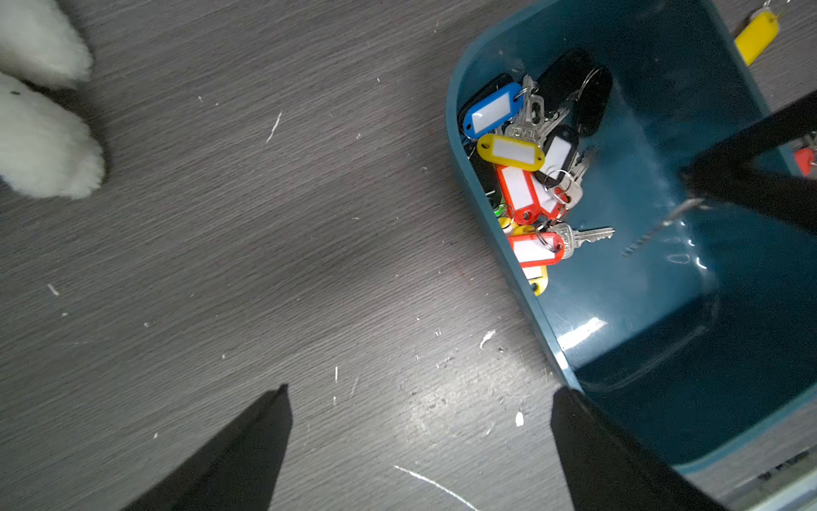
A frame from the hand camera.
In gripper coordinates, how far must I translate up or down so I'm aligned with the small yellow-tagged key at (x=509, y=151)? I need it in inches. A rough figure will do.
up by 2
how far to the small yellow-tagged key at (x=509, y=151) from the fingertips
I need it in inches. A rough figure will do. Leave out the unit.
7
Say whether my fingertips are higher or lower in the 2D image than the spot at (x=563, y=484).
higher
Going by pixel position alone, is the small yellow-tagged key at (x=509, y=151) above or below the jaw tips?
above
